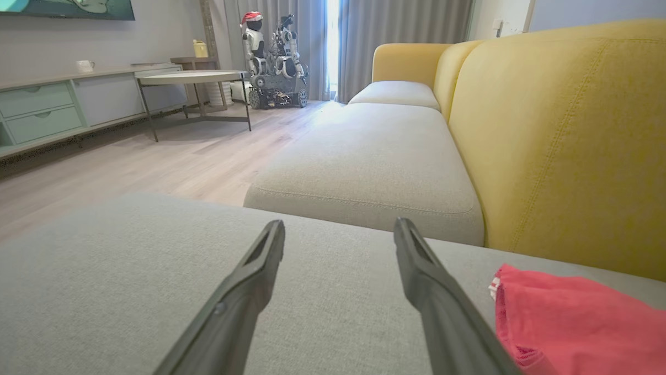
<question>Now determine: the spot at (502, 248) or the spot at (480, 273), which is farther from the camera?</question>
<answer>The spot at (502, 248)</answer>
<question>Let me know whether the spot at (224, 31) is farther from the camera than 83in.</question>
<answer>Yes</answer>
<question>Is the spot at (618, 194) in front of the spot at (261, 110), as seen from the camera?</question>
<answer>Yes</answer>
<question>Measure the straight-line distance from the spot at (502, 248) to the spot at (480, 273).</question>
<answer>Approx. 9.6in</answer>
